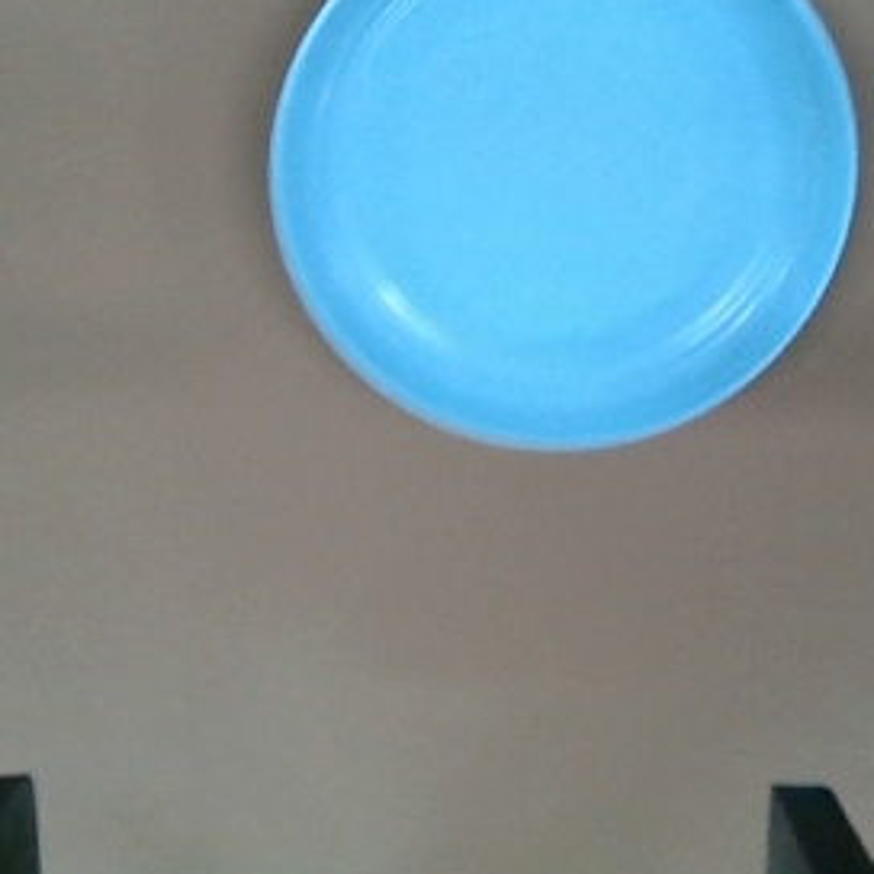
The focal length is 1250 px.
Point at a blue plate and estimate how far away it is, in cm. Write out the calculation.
Pixel: (563, 178)
Edge pixels: (271, 165), (856, 165)
Size in pixels = 856 - 271 = 585 px
True size: about 19.8 cm
Depth = focal length * true size / size in pixels = 1250 * 19.8 / 585 = 42.3 cm
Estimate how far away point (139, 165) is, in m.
0.444
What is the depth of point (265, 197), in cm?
44.8
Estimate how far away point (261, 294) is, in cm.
46.3
